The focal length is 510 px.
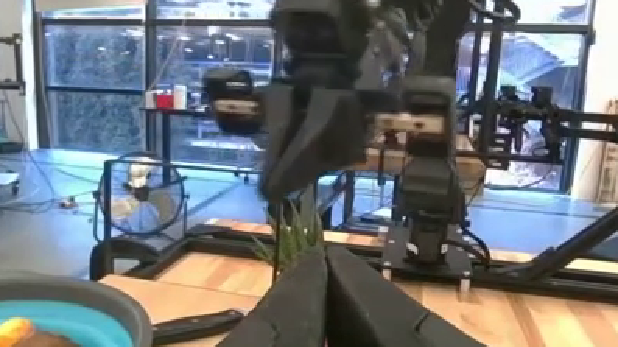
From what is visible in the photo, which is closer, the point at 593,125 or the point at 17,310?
the point at 17,310

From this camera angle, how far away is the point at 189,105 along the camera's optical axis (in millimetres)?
4260

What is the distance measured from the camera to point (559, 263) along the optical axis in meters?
0.70

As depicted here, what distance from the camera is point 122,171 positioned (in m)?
3.28

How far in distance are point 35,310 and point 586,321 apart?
604mm

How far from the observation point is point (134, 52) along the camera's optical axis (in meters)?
4.79

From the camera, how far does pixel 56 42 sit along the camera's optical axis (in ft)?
16.13

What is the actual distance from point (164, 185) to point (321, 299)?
345.7 cm

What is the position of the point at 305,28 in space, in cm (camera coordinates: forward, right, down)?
(32.0, -0.2, -9.1)

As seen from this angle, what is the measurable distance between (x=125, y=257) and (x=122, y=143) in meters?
4.56

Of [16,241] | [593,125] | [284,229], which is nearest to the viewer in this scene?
[284,229]

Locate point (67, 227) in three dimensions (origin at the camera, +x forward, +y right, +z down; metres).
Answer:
(3.367, -1.658, 0.374)

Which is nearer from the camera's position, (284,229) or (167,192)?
(284,229)

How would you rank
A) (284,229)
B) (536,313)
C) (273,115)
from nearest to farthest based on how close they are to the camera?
(273,115) < (284,229) < (536,313)

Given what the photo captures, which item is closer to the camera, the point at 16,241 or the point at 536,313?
the point at 536,313

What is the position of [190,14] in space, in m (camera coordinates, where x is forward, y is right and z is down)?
(4.660, -1.107, -1.477)

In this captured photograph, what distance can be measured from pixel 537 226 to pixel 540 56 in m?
1.36

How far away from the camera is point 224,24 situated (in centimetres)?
460.6

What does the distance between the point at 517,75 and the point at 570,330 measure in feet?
12.84

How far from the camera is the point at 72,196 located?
396.1 centimetres

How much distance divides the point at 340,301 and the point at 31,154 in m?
5.42

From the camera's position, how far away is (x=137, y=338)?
28.4 cm

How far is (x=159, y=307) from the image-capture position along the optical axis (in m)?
0.49
